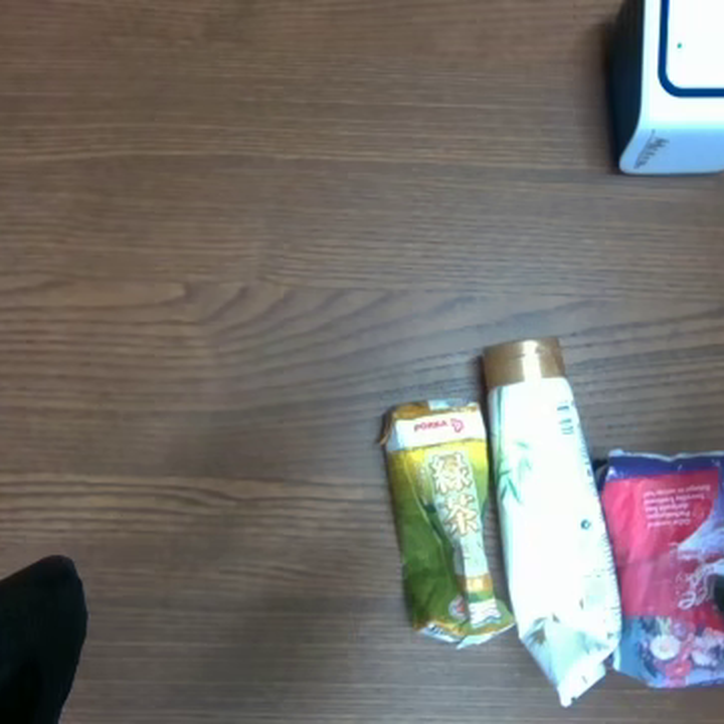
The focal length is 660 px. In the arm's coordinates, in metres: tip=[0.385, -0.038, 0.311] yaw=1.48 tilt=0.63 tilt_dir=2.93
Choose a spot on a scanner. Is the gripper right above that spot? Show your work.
Scanner: pixel (698, 75)
Going straight down, the gripper lands at: (366, 503)
Gap right in the picture ~ 0.194 m
Gap up in the picture ~ 0.260 m
Picture right, in the arm's axes = (cos(yaw), sin(yaw)) = (cos(1.48), sin(1.48)) = (0.091, 0.996)
Picture up, in the arm's axes = (-sin(yaw), cos(yaw)) = (-0.996, 0.091)
Move = gap right * picture right + gap up * picture up = 0.194 * (0.091, 0.996) + 0.260 * (-0.996, 0.091) = (-0.241, 0.217) m
Target = tip + move = (0.385, -0.038) + (-0.241, 0.217) = (0.144, 0.179) m
Distance to move = sqrt((-0.241)**2 + 0.217**2) = 0.324 m
Lined up (within 0.02 m)? 0.324 >= 0.02, so no
